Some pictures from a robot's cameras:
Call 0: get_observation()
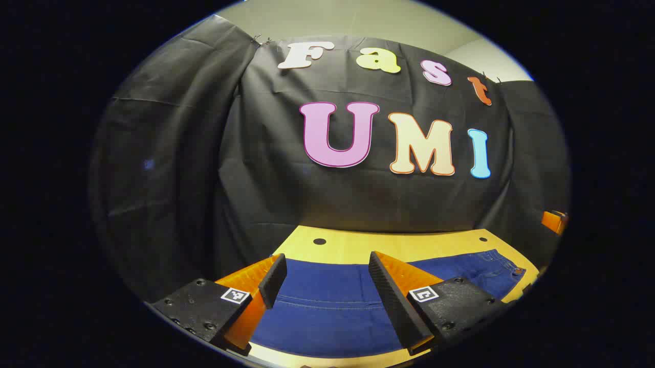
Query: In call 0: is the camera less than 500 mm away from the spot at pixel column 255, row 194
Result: nope
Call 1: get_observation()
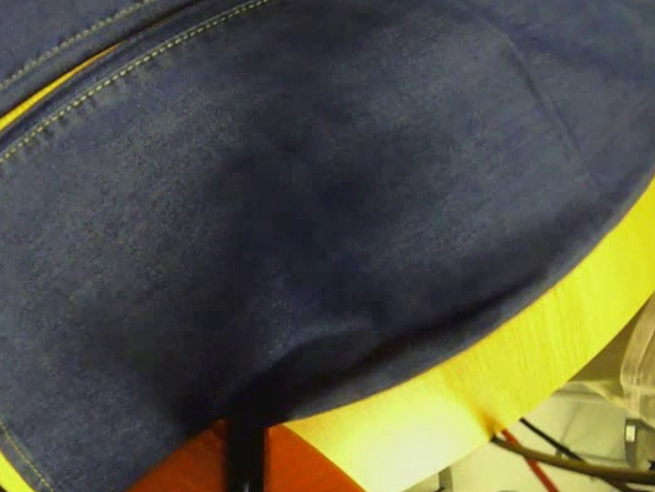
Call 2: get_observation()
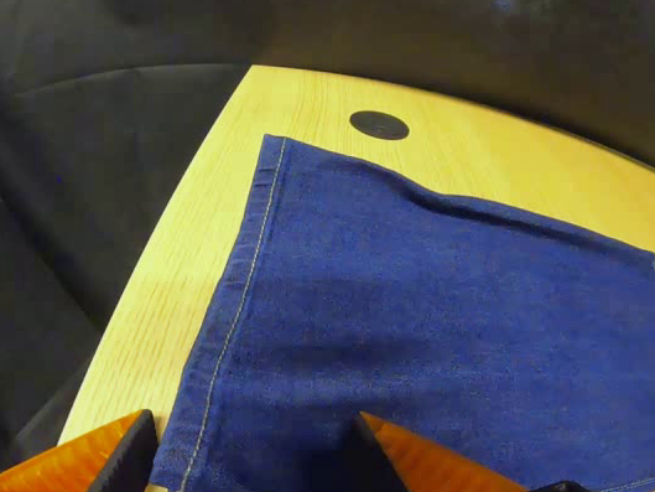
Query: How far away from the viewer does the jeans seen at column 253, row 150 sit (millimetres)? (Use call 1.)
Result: 146 mm
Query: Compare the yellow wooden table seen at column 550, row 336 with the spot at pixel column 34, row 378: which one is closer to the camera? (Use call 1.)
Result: the spot at pixel column 34, row 378
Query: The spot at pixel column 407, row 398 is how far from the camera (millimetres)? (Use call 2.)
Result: 156 mm
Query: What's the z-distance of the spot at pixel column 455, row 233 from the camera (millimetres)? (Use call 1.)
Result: 163 mm
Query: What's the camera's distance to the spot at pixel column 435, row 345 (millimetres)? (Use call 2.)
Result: 179 mm
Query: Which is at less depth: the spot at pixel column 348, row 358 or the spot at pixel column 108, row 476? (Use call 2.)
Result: the spot at pixel column 108, row 476
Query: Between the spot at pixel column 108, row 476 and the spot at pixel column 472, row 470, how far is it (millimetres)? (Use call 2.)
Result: 100 mm
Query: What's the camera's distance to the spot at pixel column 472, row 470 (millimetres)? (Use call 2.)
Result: 89 mm
